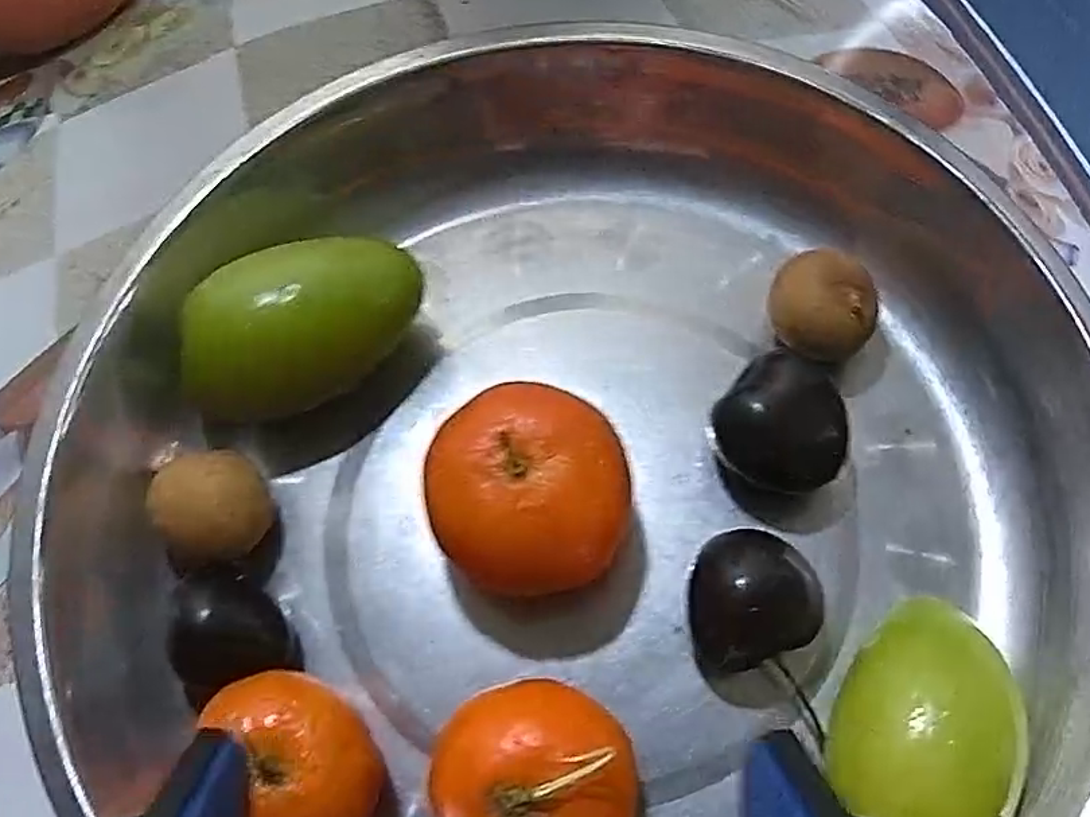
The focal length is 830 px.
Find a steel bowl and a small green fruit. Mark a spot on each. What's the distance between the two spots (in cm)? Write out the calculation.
Steel bowl: at (602, 199), depth ≈ 19.2 cm
Small green fruit: at (288, 327), depth ≈ 16.1 cm
Offset across the image ≈ 8.0 cm
Depth offset = 19.2 - 16.1 = 3.1 cm
Distance = √(offset across the image² + depth offset²) = √(8.0² + 3.1²) = 8.6 cm
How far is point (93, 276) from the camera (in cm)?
20.9
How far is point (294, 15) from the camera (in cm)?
23.2
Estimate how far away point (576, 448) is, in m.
0.144
